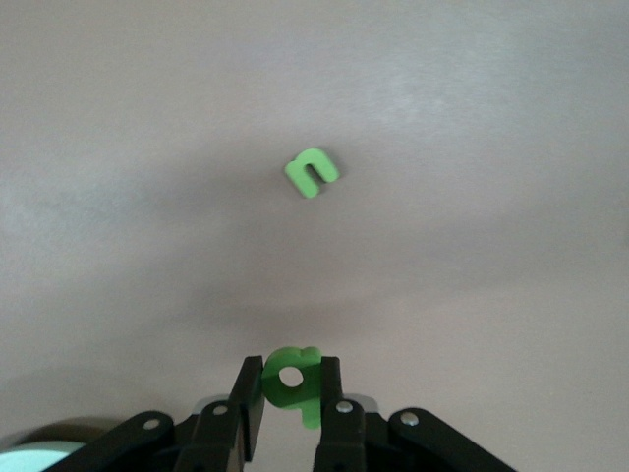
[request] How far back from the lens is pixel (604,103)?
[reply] Looks like 8.0 in.
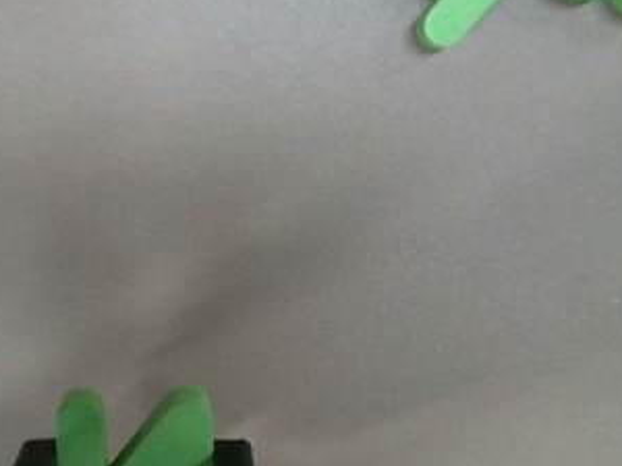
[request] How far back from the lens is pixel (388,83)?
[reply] Looks like 6.8 in.
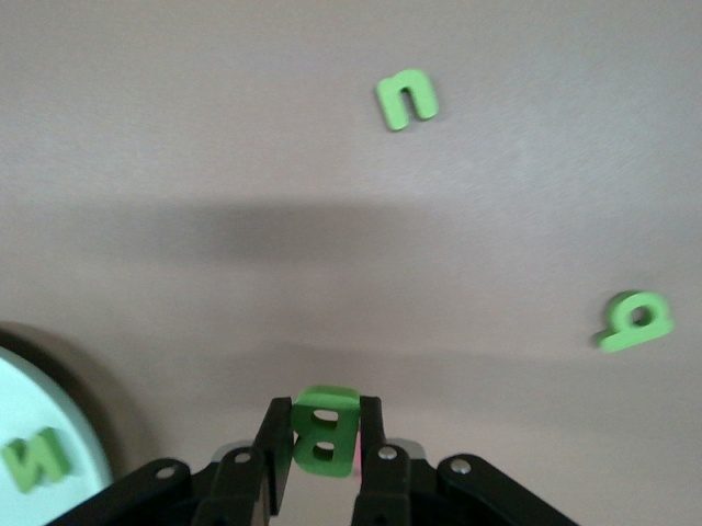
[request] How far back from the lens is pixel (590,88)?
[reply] Looks like 7.6 in.
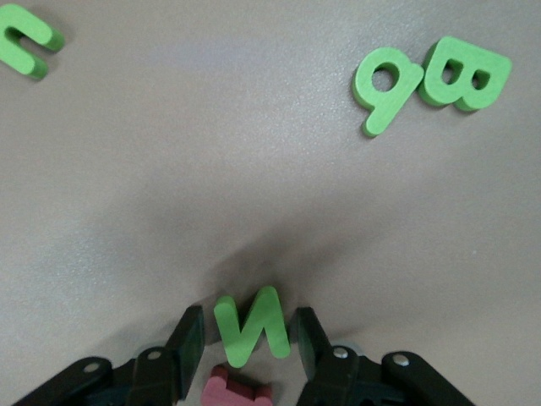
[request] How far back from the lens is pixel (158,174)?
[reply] Looks like 5.8 in.
